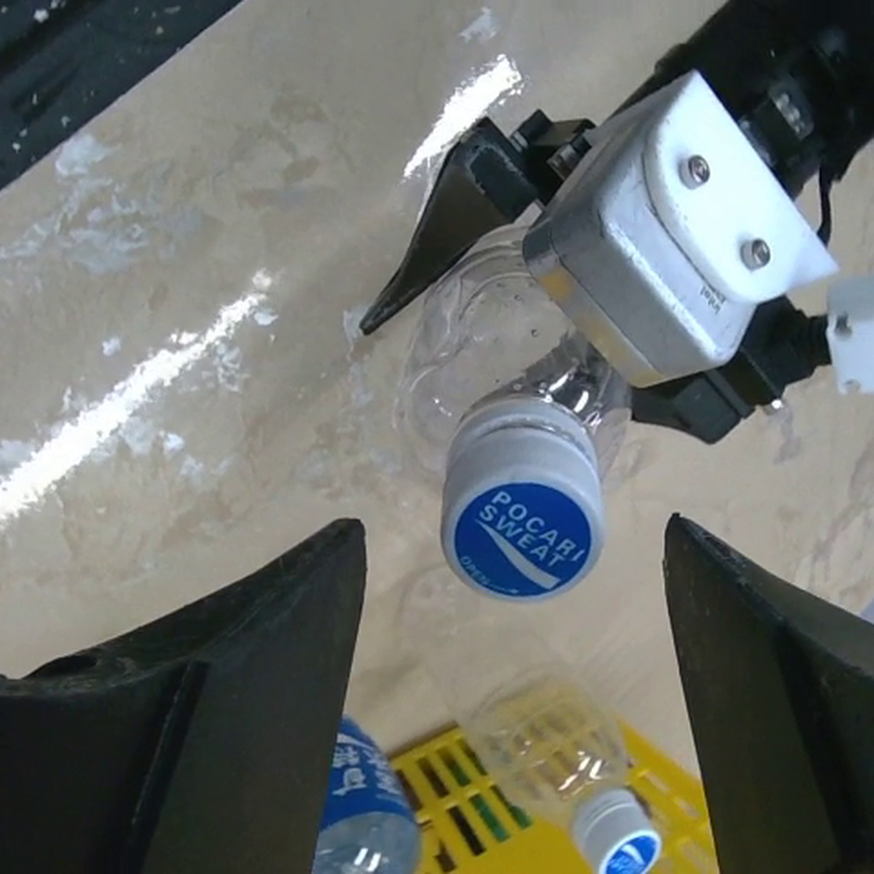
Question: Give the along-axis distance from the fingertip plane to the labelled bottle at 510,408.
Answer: 0.5 inches

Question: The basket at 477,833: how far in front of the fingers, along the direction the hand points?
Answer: 0.4 inches

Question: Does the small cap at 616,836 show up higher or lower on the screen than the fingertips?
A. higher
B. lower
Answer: B

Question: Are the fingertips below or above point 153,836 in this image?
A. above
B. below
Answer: A

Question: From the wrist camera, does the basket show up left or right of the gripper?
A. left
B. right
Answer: A

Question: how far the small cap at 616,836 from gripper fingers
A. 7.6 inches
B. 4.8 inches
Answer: A

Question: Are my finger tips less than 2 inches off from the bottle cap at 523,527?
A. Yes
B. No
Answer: A

